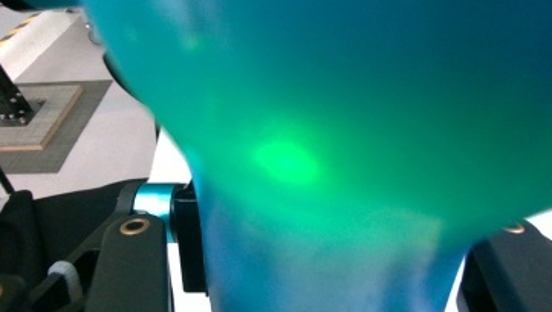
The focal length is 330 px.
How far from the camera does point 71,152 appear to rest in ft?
4.004

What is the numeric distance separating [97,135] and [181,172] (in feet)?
3.890

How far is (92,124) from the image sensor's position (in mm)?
1330

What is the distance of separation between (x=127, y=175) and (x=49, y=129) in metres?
0.465

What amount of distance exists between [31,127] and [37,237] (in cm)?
129.1

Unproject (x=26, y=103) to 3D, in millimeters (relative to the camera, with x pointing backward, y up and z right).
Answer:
(-1373, 227, -1071)

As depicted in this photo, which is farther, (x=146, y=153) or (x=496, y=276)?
(x=146, y=153)

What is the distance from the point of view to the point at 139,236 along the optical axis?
0.068 m

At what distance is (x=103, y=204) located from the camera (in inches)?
13.89

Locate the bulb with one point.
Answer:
[338, 117]

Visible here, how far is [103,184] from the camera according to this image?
43.58 inches

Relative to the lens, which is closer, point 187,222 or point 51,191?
point 187,222

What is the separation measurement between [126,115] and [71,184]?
1.225 feet

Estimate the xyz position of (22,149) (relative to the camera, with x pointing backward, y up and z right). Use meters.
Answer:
(-1.238, 0.026, -0.980)

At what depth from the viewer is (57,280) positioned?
0.064m

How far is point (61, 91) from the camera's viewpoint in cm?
148.7

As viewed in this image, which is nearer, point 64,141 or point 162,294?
point 162,294

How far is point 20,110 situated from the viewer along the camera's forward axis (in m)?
1.342
